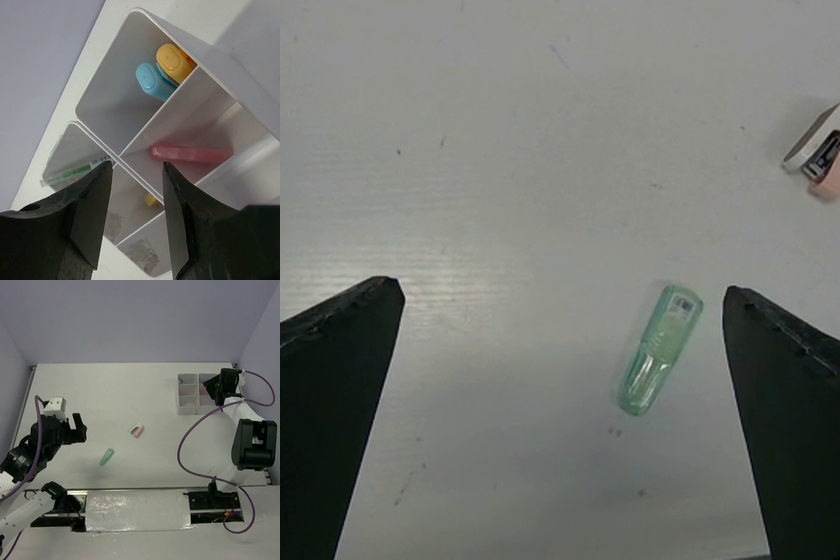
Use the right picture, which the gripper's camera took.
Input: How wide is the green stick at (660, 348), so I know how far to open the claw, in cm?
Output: 2.5 centimeters
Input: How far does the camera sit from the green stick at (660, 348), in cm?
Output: 37.1 centimeters
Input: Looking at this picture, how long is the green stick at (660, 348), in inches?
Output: 3.4 inches
